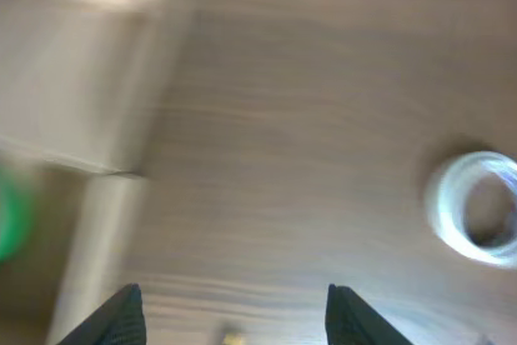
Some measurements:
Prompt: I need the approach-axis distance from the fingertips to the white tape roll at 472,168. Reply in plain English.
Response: Ignoring sideways offset, the white tape roll at 472,168 is ahead of the fingertips along the gripper's axis by 267 mm.

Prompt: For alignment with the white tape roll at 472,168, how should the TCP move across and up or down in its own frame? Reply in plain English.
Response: The sideways and vertical offset from the gripper's axis to the white tape roll at 472,168 is 217 mm to the right and 95 mm down.

